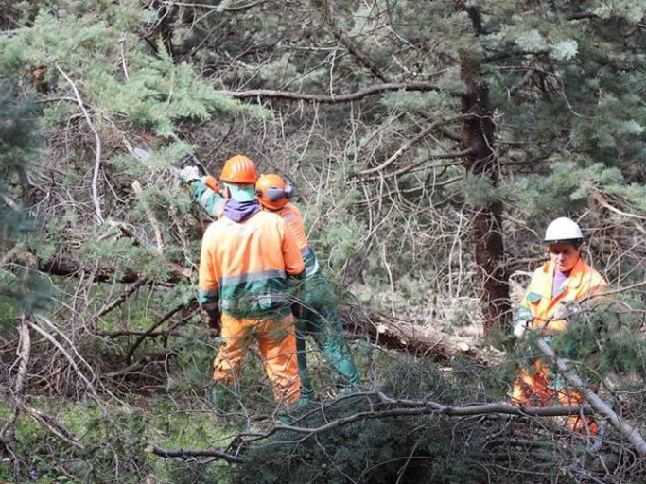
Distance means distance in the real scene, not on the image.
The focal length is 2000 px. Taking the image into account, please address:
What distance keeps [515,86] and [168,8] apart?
372 cm

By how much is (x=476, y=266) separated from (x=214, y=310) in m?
7.84

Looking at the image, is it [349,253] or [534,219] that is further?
[534,219]

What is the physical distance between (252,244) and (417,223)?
333 inches

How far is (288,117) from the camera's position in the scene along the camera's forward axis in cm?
2139

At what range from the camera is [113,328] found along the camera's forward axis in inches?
715

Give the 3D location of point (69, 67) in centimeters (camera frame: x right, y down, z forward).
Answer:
(-197, -136, 1557)

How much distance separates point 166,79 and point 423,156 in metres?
6.15

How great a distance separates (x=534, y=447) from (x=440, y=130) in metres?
11.7

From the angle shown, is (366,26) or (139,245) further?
(366,26)

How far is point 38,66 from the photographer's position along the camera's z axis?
50.2 ft

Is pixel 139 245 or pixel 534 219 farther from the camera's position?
pixel 534 219

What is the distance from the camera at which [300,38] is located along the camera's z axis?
73.4ft

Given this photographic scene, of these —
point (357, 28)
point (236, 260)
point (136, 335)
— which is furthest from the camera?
point (357, 28)

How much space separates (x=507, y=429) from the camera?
10.2 metres

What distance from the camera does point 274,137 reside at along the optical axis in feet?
65.2

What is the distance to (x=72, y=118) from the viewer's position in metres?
16.2

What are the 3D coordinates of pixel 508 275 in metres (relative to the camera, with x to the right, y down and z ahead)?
(2.02, 0.37, 21.73)

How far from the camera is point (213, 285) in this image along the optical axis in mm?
14228

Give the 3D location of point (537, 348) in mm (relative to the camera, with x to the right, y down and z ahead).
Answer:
(1100, 545, 10240)

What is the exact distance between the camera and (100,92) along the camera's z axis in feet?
50.0

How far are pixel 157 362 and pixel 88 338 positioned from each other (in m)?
1.26

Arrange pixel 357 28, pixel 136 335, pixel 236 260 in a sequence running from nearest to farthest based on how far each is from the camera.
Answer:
pixel 236 260 → pixel 136 335 → pixel 357 28
